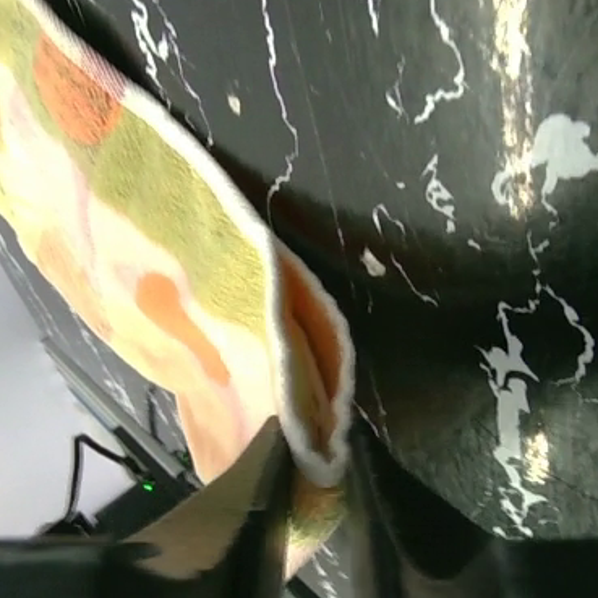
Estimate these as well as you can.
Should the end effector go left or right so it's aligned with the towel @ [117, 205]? Left.
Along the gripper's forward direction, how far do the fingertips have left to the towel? 3.1 inches.
